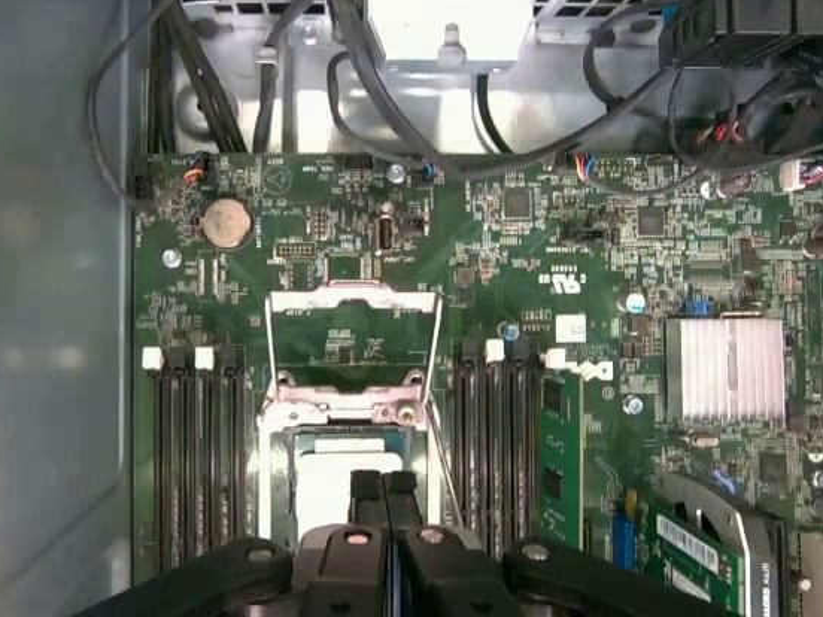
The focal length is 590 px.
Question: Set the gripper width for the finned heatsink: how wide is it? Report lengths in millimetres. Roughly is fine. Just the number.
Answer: 48

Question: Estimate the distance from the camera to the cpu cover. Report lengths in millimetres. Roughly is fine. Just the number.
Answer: 246

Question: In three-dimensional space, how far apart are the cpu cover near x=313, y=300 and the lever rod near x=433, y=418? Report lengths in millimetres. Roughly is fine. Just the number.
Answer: 68

